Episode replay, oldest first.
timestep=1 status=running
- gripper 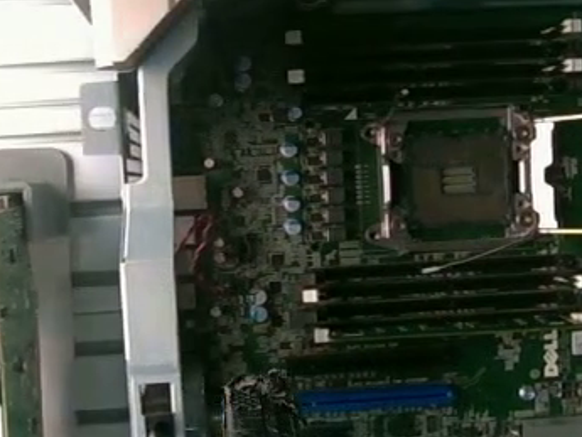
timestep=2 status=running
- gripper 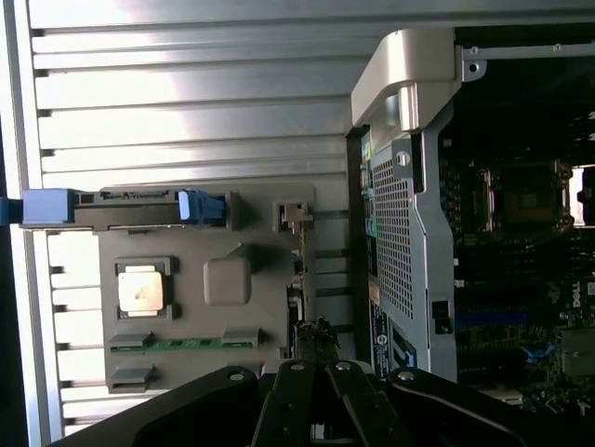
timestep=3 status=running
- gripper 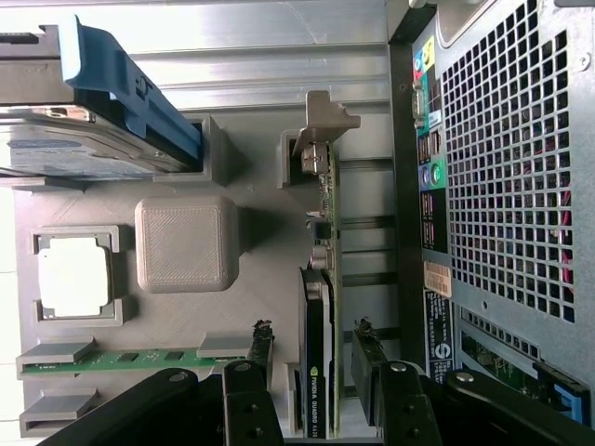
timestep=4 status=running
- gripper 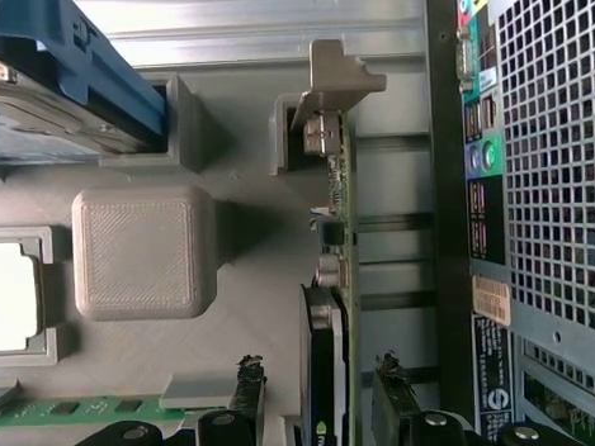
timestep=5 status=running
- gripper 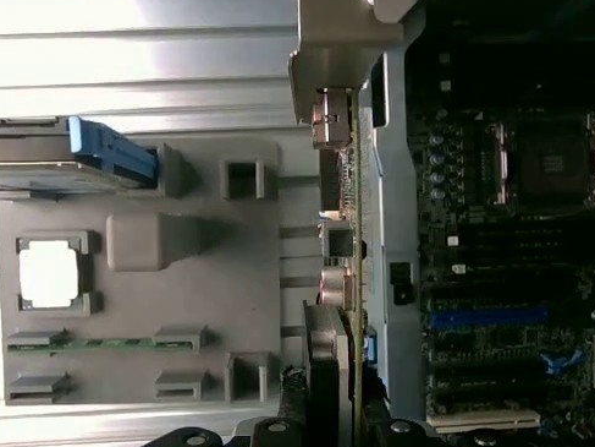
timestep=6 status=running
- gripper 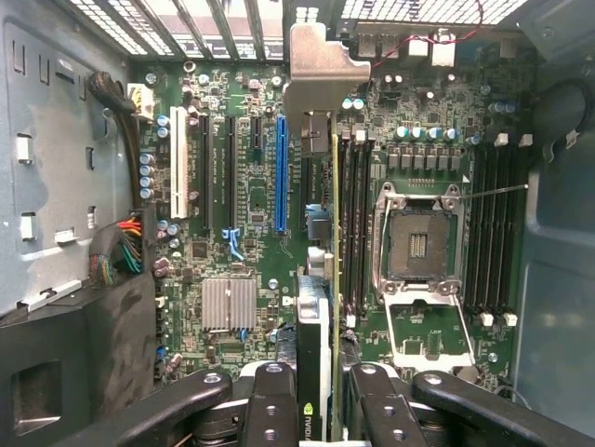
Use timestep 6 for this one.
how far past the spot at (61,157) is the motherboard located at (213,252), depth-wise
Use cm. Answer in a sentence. Compared with the spot at (61,157), the motherboard located at (213,252) is farther from the lens by 9.7 centimetres.
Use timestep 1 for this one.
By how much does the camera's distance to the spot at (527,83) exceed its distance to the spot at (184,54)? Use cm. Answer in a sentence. Measured from the camera, the spot at (527,83) sits behind the spot at (184,54) by 15.0 centimetres.
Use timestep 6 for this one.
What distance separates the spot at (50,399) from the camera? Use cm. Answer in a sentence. The depth of the spot at (50,399) is 18.1 centimetres.
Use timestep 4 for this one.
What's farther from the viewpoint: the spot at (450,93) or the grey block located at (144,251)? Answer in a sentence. Looking at the spot at (450,93) and the grey block located at (144,251), the one further back is the spot at (450,93).
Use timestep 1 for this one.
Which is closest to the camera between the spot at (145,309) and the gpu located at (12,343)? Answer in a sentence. For the spot at (145,309) versus the gpu located at (12,343), closer to the camera is the spot at (145,309).
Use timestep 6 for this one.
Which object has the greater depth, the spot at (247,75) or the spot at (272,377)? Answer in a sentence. Between the spot at (247,75) and the spot at (272,377), the one lying at greater depth is the spot at (247,75).
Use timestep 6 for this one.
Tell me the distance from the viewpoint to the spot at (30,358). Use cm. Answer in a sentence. The spot at (30,358) lies at roughly 17.0 centimetres from the camera.
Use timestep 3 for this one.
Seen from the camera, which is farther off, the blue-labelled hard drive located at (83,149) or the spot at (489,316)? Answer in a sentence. Of the blue-labelled hard drive located at (83,149) and the spot at (489,316), the one sitting further away is the spot at (489,316).
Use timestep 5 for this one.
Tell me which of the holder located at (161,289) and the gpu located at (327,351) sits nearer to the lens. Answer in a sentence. The holder located at (161,289) and the gpu located at (327,351) differ in depth, and the closer of them is the gpu.
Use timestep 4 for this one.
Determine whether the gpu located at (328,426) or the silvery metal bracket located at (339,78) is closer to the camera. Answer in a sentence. Comparing the gpu located at (328,426) with the silvery metal bracket located at (339,78), the nearer to the camera is the silvery metal bracket.
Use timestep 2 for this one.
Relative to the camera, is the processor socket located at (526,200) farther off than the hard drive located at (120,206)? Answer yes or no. Yes.
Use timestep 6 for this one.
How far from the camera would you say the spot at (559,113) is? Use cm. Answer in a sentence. The spot at (559,113) is at a depth of 27.2 centimetres.
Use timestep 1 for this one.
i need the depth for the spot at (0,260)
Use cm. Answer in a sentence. Measured from the camera, the spot at (0,260) is 28.6 centimetres away.
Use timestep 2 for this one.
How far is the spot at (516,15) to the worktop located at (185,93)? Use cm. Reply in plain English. Straight-line distance, the spot at (516,15) to the worktop located at (185,93): 35.1 centimetres.
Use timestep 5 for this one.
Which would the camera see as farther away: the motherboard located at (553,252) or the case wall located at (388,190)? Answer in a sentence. Looking at the motherboard located at (553,252) and the case wall located at (388,190), the one further back is the motherboard.
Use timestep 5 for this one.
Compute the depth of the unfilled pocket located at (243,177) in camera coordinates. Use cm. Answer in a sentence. Along the camera's viewing axis, the unfilled pocket located at (243,177) is 35.4 centimetres out.
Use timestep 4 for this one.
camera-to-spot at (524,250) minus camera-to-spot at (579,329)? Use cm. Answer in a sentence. The additional distance from the camera to the spot at (524,250), beyond the spot at (579,329), is 3.2 centimetres.
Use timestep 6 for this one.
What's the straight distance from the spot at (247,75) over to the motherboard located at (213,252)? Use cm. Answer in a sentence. A string stretched from the spot at (247,75) to the motherboard located at (213,252) would measure 14.7 centimetres.
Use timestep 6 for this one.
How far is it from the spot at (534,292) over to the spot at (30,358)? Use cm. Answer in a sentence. The vector from the spot at (534,292) to the spot at (30,358) has a length of 34.5 centimetres.
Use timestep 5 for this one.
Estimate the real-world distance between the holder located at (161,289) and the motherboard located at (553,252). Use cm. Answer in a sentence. distance from the holder located at (161,289) to the motherboard located at (553,252) is roughly 30.9 centimetres
